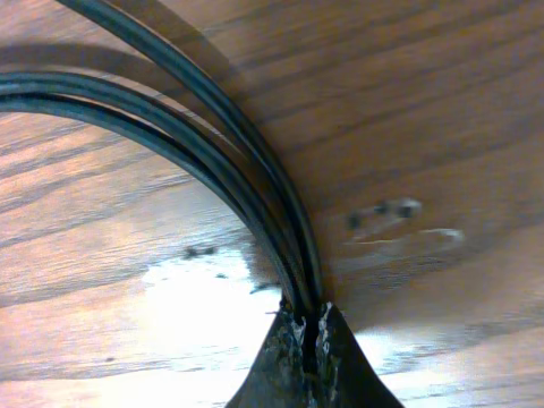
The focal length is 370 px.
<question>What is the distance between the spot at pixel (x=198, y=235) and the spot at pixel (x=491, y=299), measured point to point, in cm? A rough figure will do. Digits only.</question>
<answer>7</answer>
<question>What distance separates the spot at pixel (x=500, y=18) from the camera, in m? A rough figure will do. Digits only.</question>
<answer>0.07</answer>
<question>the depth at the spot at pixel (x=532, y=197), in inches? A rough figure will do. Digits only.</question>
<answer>3</answer>
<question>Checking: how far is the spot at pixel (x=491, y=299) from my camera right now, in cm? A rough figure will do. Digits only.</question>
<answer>9</answer>
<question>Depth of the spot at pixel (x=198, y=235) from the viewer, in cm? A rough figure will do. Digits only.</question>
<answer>9</answer>
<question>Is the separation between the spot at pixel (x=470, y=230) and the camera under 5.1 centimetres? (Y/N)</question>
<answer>N</answer>
